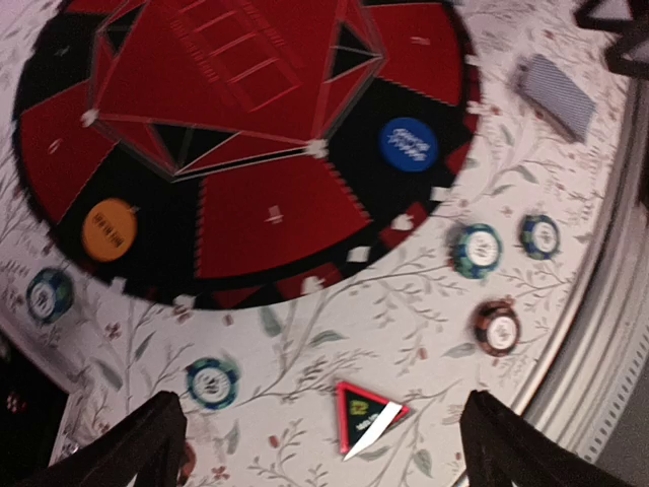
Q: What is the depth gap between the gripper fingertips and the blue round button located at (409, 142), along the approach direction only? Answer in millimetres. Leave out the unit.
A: 211
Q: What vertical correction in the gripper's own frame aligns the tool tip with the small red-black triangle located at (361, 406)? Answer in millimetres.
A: down 127
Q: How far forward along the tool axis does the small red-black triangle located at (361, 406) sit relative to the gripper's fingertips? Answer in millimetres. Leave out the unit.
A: 97
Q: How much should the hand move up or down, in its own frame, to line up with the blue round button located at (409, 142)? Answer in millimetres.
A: up 43
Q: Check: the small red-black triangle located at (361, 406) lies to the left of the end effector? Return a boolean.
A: false
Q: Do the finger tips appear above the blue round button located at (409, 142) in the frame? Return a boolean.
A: false
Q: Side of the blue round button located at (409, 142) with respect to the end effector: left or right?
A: right
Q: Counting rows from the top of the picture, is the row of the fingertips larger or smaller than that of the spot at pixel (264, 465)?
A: smaller
